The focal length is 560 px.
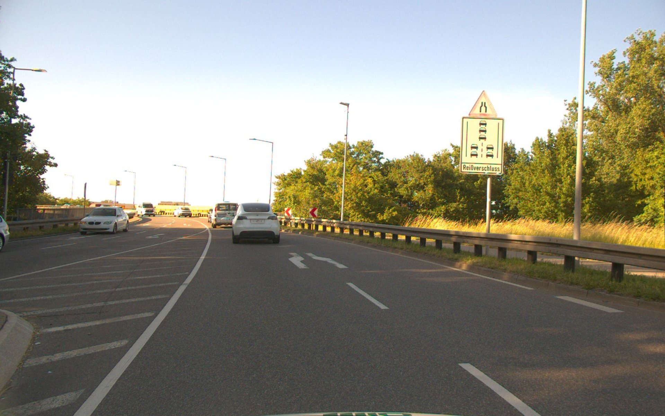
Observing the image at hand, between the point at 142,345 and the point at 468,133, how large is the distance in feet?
40.9

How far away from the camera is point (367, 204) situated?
5104cm

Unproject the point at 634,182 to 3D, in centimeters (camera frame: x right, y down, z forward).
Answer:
(3241, -234, 6124)

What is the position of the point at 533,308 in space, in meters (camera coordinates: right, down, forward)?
(2.97, 1.50, 8.51)

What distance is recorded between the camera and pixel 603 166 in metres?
64.1

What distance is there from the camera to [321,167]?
60034 millimetres

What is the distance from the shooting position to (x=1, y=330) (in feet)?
19.7

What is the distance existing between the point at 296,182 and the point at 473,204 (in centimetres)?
2082

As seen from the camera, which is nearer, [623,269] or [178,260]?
[623,269]

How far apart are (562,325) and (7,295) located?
8.82 meters

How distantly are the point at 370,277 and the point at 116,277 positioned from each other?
18.1 ft

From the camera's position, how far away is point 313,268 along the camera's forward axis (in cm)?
1401

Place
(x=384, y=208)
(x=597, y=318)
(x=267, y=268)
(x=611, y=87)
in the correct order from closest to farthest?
(x=597, y=318) < (x=267, y=268) < (x=384, y=208) < (x=611, y=87)

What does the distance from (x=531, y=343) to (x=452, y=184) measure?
54167 mm

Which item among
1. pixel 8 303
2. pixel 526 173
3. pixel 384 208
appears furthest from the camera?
pixel 526 173

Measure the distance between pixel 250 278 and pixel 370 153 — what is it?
5134 centimetres

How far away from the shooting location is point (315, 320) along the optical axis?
7.54 m

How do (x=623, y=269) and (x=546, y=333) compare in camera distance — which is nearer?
(x=546, y=333)

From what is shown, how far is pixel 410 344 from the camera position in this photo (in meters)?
6.31

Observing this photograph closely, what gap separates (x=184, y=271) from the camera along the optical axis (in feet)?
43.1

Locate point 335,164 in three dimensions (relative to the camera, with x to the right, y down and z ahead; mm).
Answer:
(-240, -4346, 62794)

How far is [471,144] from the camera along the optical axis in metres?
16.5
